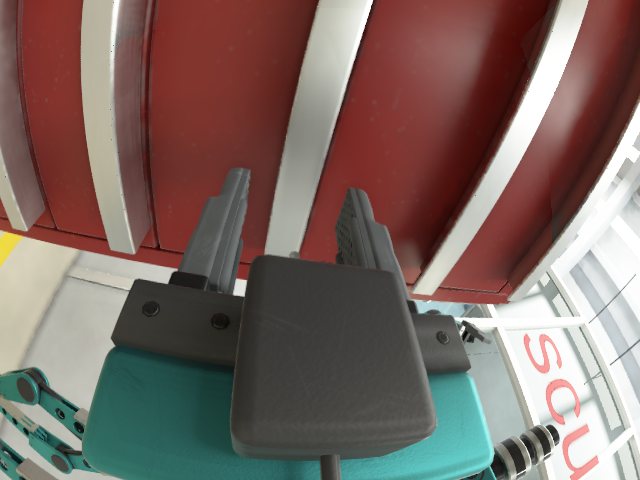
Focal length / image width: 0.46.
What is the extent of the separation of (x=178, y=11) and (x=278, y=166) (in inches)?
4.86

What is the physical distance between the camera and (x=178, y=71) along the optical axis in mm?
146

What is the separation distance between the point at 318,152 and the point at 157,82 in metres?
0.11

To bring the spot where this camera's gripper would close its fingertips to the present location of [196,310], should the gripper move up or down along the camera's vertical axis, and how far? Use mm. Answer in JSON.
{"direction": "down", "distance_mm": 38}

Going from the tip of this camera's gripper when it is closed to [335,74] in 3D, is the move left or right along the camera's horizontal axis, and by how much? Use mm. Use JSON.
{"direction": "right", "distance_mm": 21}

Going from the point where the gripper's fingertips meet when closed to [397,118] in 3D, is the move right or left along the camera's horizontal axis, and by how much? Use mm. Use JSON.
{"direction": "right", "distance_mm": 63}

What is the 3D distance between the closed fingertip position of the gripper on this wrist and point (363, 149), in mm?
67

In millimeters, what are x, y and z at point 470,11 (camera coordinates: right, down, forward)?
(92, -139, 126)

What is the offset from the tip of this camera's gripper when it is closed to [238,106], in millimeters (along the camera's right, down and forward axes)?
(-37, -61, 10)

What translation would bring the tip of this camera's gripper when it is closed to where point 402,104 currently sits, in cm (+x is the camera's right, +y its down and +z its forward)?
(6.6, -6.5, 1.3)

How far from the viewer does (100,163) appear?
14.6 cm

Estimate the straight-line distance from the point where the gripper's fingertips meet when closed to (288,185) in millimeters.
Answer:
16

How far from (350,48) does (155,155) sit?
0.488 feet

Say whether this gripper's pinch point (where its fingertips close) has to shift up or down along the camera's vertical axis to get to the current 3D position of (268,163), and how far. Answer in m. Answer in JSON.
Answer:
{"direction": "up", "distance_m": 0.031}

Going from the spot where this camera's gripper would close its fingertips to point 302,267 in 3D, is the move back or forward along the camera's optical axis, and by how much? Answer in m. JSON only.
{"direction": "back", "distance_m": 0.101}

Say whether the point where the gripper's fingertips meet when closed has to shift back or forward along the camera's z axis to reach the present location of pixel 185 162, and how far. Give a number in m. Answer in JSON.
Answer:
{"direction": "forward", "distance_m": 0.032}

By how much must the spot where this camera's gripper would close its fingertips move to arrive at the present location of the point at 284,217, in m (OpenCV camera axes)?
(-0.009, 0.007, 0.027)

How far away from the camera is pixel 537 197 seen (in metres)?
0.22

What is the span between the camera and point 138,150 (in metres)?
0.17

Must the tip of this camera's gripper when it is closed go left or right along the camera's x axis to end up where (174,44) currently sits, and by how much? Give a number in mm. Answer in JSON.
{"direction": "left", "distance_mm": 73}
